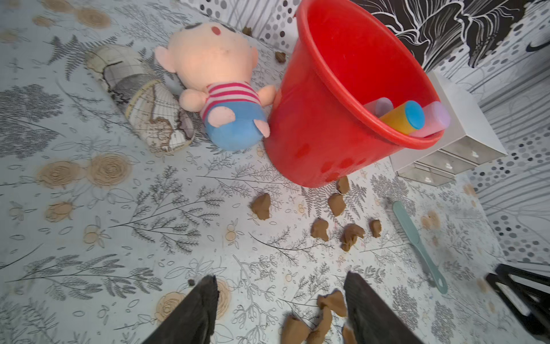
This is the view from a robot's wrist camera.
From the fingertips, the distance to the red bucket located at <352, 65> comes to 32.1 cm.
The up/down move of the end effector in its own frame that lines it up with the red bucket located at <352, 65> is 9.2 cm up.
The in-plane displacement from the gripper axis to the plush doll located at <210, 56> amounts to 8.2 cm left and 10.0 cm up.
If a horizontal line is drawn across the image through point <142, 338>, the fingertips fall above it.
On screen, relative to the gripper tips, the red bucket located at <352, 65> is higher.
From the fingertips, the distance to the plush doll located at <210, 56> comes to 24.6 cm.
